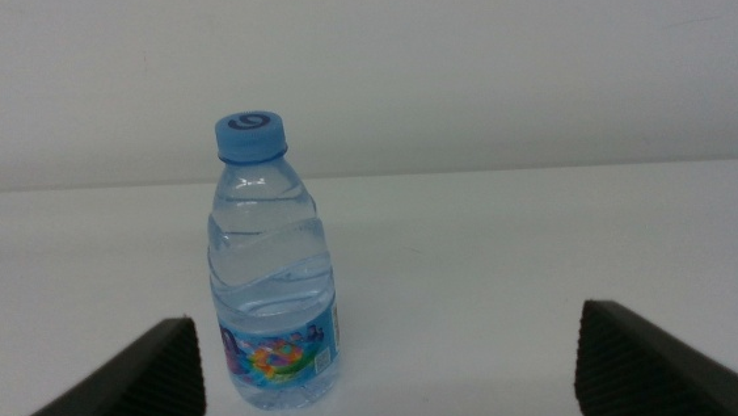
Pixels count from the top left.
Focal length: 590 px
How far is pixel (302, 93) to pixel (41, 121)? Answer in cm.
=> roughly 27.4cm
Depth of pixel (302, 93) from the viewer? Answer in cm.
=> Somewhere near 60.8cm.
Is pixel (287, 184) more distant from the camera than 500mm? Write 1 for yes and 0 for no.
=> 0
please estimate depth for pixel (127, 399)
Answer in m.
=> Pixel (127, 399) sits about 0.094m away.
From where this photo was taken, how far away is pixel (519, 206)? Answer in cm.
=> About 52.8cm.
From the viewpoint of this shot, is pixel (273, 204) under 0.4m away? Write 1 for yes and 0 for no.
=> 1
